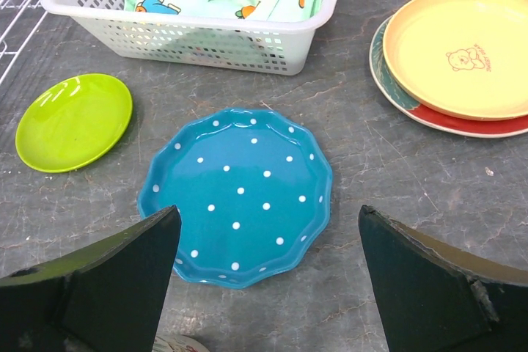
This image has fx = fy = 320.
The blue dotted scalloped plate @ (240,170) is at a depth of 34 centimeters.
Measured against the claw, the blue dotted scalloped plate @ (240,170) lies left.
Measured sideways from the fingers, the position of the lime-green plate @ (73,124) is 26 centimeters to the left.
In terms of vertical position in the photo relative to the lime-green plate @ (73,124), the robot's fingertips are further down.
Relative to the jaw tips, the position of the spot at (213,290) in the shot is lower.
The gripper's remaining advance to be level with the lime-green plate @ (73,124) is 23 centimeters.
